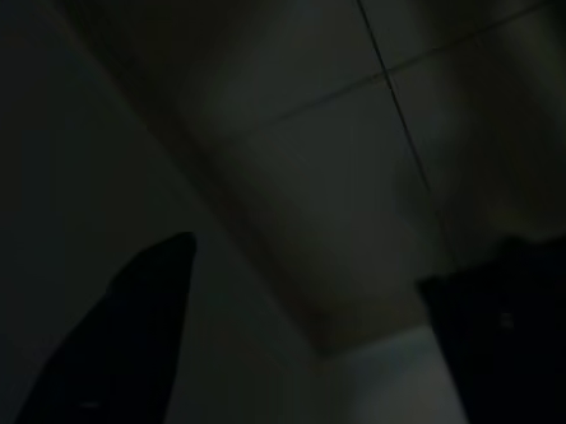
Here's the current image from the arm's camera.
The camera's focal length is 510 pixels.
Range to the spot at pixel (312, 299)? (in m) 0.87m
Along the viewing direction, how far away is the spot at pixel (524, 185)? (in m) 0.77m
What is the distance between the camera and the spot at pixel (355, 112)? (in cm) 68cm
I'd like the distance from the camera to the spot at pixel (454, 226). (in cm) 80cm
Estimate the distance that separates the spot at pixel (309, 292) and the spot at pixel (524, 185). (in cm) 38cm
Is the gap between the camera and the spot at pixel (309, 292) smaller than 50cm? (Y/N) N
